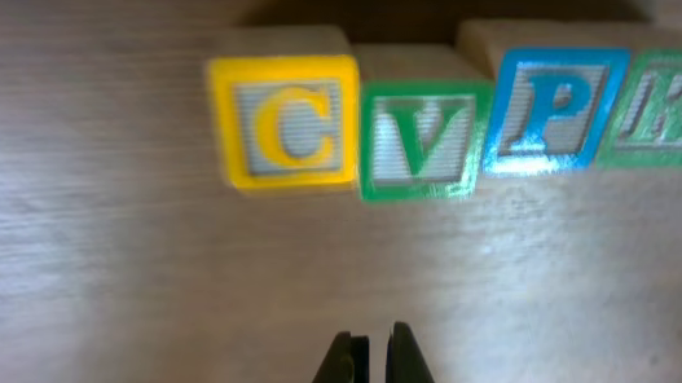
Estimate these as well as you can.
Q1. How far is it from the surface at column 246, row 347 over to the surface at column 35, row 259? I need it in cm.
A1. 8 cm

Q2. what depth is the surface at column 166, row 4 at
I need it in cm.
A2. 10 cm

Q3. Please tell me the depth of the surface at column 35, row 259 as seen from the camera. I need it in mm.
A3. 141 mm

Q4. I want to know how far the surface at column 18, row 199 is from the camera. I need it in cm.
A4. 13 cm

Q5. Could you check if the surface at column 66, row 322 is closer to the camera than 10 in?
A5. yes

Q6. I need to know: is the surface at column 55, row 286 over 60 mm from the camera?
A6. yes

